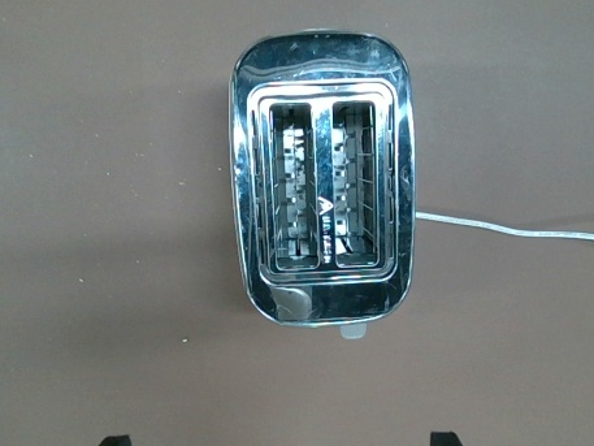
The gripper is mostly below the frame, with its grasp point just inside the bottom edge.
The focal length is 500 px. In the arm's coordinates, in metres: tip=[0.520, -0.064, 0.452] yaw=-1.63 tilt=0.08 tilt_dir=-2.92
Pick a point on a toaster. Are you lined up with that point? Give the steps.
Toaster: at (322, 212)
Where the gripper would land: (292, 267)
Gap right in the picture ≈ 0.027 m
Gap up in the picture ≈ 0.048 m
Picture right, in the arm's axes = (cos(yaw), sin(yaw)) = (cos(-1.63), sin(-1.63)) = (-0.059, -0.998)
Picture up, in the arm's axes = (-sin(yaw), cos(yaw)) = (0.998, -0.059)
Move = gap right × picture right + gap up × picture up = 0.027 × (-0.059, -0.998) + 0.048 × (0.998, -0.059) = (0.046, -0.030) m
Goal = tip + move = (0.520, -0.064) + (0.046, -0.030) = (0.566, -0.094) m
Distance to move = √(0.046² + (-0.030)²) = 0.055 m
Lined up (within 0.02 m)? 0.055 ≥ 0.02, so no
